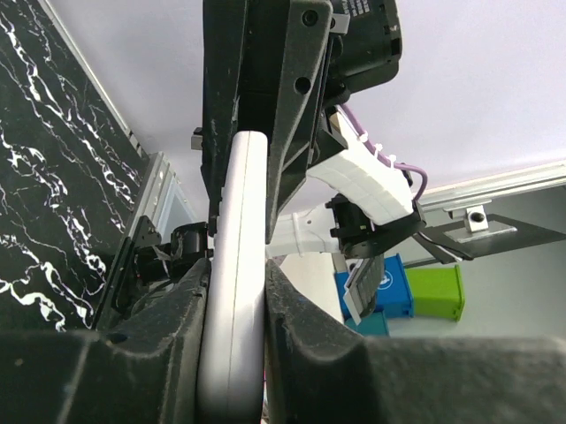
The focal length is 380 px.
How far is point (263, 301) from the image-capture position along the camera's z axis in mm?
108

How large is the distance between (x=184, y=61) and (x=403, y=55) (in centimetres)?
38.8

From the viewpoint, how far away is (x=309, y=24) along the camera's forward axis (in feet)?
0.634

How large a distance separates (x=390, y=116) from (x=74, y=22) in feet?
1.989

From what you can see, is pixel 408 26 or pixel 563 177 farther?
pixel 563 177

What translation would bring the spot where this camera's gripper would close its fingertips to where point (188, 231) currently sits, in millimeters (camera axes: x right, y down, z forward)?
(-130, 12, 445)

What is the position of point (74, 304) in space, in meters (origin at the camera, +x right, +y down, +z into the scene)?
(-0.271, 0.121, 0.468)

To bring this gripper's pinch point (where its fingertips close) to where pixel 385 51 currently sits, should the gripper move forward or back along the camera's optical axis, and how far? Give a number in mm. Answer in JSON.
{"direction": "forward", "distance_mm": 131}

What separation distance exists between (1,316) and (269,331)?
39.5cm

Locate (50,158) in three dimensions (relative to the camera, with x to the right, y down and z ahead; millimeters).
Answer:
(-312, -72, 482)

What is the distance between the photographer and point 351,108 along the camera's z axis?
77.1 centimetres

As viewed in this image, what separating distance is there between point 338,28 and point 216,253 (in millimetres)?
153

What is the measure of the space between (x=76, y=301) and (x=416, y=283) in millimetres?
2627

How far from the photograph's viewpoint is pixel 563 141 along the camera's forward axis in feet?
2.807

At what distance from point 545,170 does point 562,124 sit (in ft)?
0.350

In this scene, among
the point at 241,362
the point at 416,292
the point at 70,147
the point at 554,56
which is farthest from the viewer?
the point at 416,292

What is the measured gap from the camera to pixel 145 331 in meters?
0.073

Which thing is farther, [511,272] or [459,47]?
[511,272]

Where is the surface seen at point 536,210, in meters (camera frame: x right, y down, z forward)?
(2.000, -0.009, 3.249)

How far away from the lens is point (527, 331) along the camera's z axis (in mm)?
2658

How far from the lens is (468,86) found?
749mm

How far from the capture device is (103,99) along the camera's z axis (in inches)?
25.28

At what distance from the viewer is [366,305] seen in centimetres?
116.8

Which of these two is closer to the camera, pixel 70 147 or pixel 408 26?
pixel 70 147

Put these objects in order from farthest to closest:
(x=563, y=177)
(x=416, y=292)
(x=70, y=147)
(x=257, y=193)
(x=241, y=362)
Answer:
(x=416, y=292)
(x=563, y=177)
(x=70, y=147)
(x=257, y=193)
(x=241, y=362)

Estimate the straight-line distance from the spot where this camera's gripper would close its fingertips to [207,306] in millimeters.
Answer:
44

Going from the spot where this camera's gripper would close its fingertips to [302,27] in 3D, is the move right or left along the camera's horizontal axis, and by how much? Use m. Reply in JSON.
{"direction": "right", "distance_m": 0.028}
